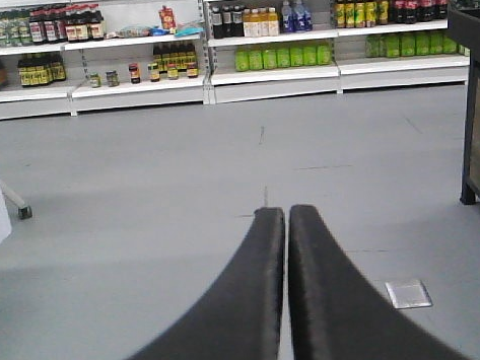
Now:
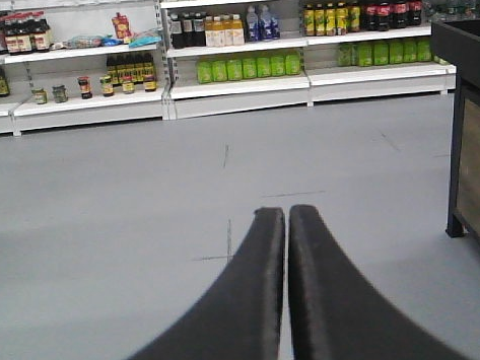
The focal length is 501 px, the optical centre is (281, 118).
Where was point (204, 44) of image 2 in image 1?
[242, 34]
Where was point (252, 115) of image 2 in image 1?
[285, 100]
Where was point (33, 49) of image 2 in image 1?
[90, 37]
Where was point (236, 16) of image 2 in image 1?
[272, 9]
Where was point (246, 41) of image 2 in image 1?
[280, 32]
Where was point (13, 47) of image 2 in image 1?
[72, 35]
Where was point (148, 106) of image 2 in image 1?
[190, 91]
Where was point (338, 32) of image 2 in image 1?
[367, 25]
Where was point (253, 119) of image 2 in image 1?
[286, 104]
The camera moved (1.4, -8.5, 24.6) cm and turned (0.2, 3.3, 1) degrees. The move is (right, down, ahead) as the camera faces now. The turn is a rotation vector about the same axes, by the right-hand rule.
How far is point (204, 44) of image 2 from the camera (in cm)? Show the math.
Same point in image 1: (242, 34)
Lens distortion: small
Corrected for the turn = (242, 34) rotated by (-0.2, -3.3, -1) degrees = (211, 36)
Disparity in y = 36 − 44 = -8 px, too small to triangulate
Depth by eye ≈ 325.5 cm
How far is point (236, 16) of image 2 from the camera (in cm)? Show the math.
Same point in image 1: (272, 9)
Lens distortion: small
Corrected for the turn = (272, 9) rotated by (-0.2, -3.3, -1) degrees = (241, 11)
Disparity in x = 241 − 236 = 5 px, too small to triangulate
Depth by eye ≈ 318.7 cm
